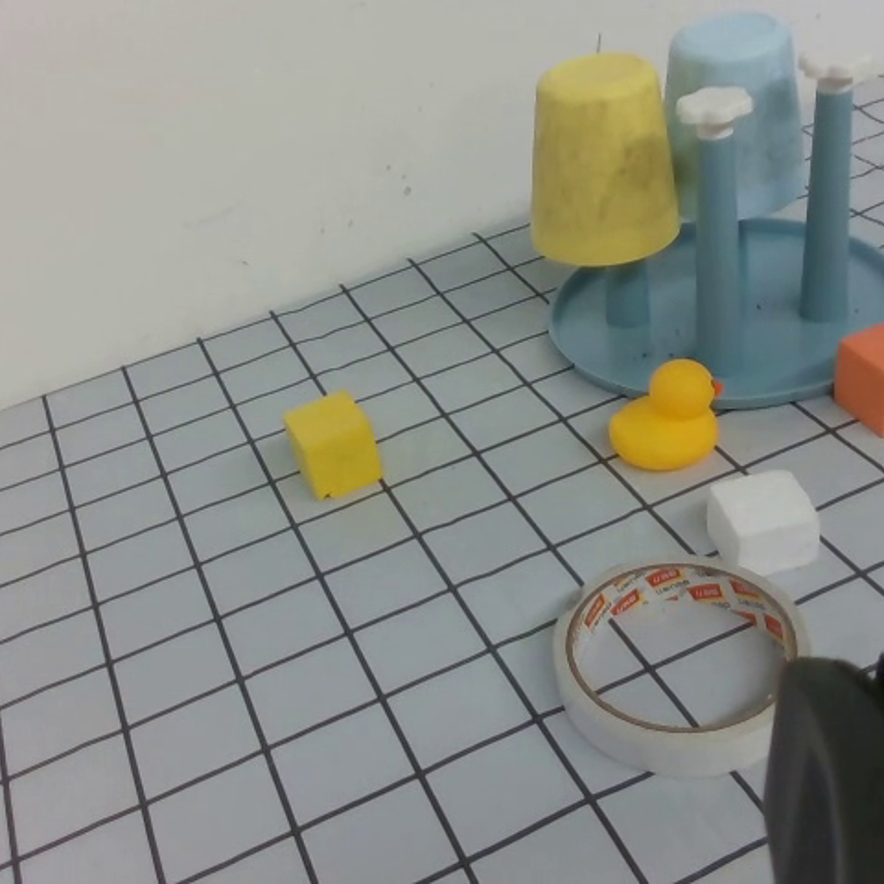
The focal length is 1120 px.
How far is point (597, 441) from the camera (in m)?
0.545
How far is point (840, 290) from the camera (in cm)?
58.7
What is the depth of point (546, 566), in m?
0.481
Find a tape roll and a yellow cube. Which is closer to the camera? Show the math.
Tape roll: pixel (721, 746), depth ≈ 37.8 cm
Yellow cube: pixel (332, 441), depth ≈ 52.5 cm
Depths: 37.8 < 52.5
Answer: tape roll
